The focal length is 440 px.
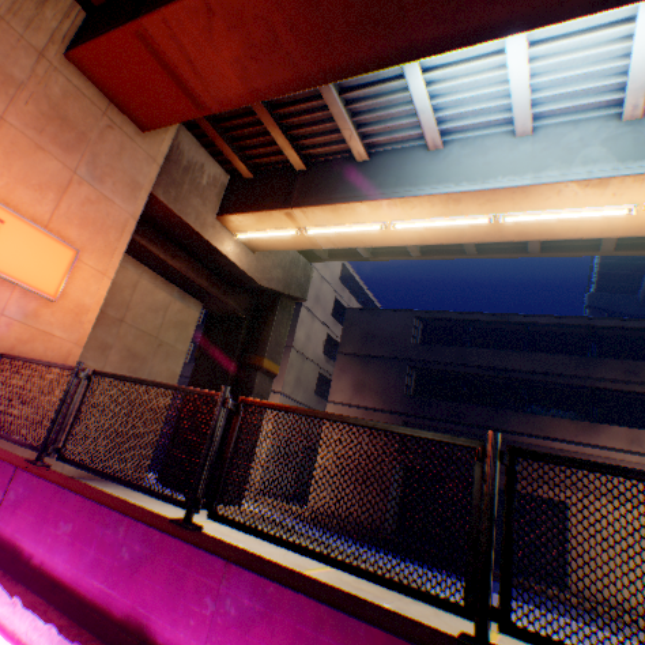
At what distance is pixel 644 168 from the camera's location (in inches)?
311

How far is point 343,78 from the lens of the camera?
22.8 ft

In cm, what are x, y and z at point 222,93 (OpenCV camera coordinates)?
(-190, -434, 770)

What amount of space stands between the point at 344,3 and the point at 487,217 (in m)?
5.61

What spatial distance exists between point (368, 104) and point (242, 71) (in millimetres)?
3170

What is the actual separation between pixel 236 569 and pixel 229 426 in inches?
478

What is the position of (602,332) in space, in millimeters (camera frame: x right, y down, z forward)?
(13618, 317, 23013)

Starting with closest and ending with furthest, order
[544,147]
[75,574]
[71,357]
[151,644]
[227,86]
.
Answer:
[151,644]
[75,574]
[227,86]
[71,357]
[544,147]

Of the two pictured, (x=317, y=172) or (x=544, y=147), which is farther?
(x=317, y=172)

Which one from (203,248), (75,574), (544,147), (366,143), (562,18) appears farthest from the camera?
(203,248)

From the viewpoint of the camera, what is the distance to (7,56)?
6.61m

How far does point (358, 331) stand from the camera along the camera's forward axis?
1072 inches

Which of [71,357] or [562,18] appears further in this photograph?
[71,357]

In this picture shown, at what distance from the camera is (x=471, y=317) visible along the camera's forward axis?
24767 millimetres

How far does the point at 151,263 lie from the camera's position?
12.8 m

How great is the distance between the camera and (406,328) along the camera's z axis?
26056 mm

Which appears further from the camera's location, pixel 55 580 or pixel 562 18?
pixel 562 18

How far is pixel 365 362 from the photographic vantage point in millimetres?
26301

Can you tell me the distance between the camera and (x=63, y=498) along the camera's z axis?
4275 millimetres

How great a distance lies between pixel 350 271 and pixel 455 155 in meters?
26.6

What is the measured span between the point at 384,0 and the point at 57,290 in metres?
7.23

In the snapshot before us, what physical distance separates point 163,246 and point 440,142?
7.96m

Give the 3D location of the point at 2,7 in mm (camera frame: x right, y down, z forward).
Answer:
(-5441, -5353, 6451)
